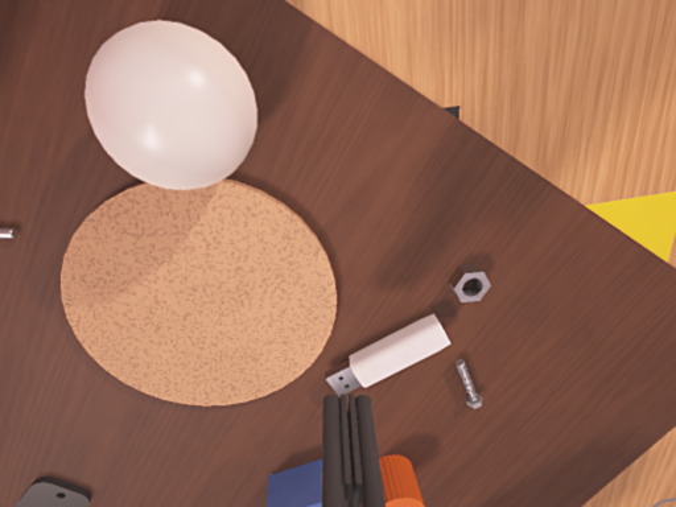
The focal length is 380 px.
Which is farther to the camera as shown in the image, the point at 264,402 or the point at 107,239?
the point at 264,402

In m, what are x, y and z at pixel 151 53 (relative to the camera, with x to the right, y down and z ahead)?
(-0.039, -0.041, 0.078)

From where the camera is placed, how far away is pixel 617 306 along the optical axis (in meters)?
0.167

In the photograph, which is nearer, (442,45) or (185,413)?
(442,45)

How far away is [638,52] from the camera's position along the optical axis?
0.406 feet

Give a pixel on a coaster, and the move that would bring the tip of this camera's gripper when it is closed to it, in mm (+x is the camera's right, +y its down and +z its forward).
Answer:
[198, 292], offset (-53, -35, 13)

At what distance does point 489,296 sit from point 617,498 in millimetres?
186

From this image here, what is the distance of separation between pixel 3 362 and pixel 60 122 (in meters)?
0.098

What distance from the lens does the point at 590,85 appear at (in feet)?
0.415

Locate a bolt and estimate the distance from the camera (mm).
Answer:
[469,386], 171 mm

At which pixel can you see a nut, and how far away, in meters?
[474,287], 0.151 meters

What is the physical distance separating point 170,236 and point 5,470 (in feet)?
0.468

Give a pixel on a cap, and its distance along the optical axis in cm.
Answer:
(399, 482), 17.8 cm

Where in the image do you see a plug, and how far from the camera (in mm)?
[388, 355], 151 mm

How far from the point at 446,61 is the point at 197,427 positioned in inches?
6.95

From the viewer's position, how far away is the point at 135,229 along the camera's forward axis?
0.125 m

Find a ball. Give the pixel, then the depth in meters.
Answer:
(170,104), 0.079 meters

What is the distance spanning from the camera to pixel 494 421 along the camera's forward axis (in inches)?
7.46

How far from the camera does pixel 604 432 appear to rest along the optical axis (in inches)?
7.97

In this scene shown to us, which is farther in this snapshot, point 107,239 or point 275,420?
point 275,420

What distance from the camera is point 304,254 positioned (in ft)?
0.445

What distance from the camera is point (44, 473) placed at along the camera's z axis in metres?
0.171

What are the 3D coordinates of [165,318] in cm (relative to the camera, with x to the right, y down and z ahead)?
(-6.4, 2.4, 14.0)
